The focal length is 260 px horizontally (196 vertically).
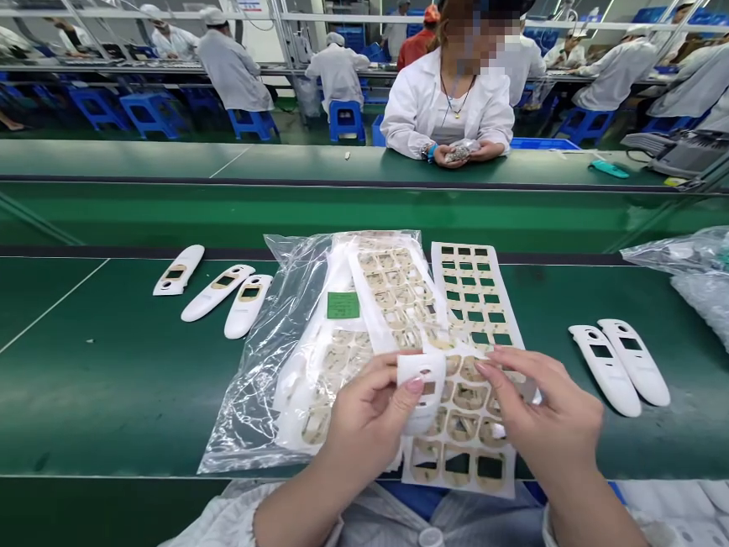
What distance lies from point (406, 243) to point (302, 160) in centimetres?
77.2

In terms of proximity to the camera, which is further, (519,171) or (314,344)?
(519,171)

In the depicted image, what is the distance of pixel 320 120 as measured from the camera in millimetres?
3251

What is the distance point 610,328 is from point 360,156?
1.015m

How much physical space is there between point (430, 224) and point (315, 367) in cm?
109.5

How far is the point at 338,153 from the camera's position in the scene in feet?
3.159

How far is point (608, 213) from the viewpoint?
49.72 inches

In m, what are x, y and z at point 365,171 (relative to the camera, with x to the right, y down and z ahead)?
(0.007, -0.534, 1.000)

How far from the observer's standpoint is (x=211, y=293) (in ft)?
1.443

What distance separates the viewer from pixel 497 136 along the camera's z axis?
2.703 feet

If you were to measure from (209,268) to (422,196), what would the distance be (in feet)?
3.178

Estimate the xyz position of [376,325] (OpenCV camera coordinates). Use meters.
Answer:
(0.018, 0.092, 0.363)

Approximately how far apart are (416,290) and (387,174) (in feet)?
2.594

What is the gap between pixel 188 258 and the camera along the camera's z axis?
49.4cm

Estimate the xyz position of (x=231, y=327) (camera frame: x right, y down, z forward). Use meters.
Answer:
(-0.185, 0.100, 0.402)

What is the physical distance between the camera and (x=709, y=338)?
34.8 cm

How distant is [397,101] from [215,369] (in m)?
1.049

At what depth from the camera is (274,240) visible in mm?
448

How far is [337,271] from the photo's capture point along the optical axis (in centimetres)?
42.6

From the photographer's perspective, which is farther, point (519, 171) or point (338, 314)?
point (519, 171)
